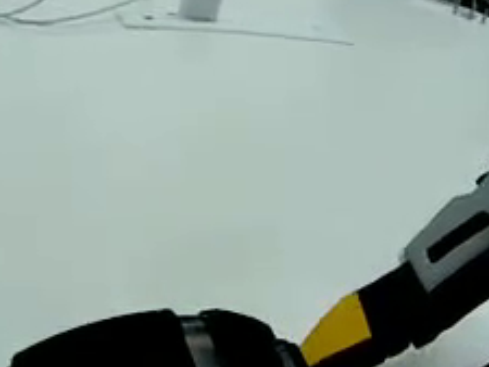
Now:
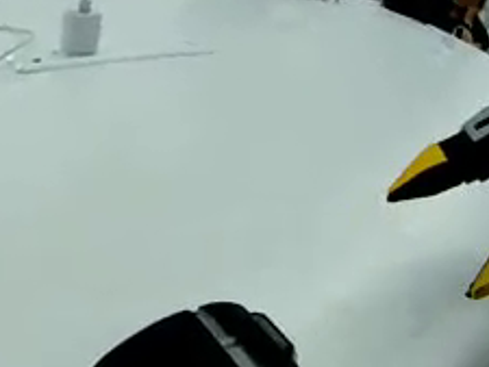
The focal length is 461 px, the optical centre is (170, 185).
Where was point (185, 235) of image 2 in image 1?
[258, 225]
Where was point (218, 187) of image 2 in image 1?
[313, 180]
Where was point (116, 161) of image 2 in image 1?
[202, 129]
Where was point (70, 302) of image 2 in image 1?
[93, 272]
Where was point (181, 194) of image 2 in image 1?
[267, 178]
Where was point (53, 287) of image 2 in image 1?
[80, 250]
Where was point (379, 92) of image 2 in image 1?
out of view
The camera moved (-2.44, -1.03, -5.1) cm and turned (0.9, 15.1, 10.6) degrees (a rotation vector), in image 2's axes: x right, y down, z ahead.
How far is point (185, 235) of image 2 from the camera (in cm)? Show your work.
Match in image 1: (258, 225)
Lens distortion: small
Without the rotation = (258, 225) rotated by (-0.9, -15.1, -10.6) degrees = (143, 226)
Parallax in x = 143 - 185 = -42 px
Pixels from centre = 143 - 170 = -27 px
Depth = (focal length × move right - pixels from centre × move ahead) / parallax = (461 × (-2.44) - (-27) × (-5.1)) / (-42) = (-1124.84 - 137.7) / (-42) = -1262.54 / (-42) = 30.1 cm
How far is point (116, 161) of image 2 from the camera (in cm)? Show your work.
Match in image 1: (202, 129)
Lens distortion: small
Without the rotation = (202, 129) rotated by (-0.9, -15.1, -10.6) degrees = (70, 142)
Parallax in x = 70 - 116 = -46 px
Pixels from centre = 70 - 170 = -100 px
Depth = (focal length × move right - pixels from centre × move ahead) / parallax = (461 × (-2.44) - (-100) × (-5.1)) / (-46) = (-1124.84 - 510) / (-46) = -1634.84 / (-46) = 35.5 cm
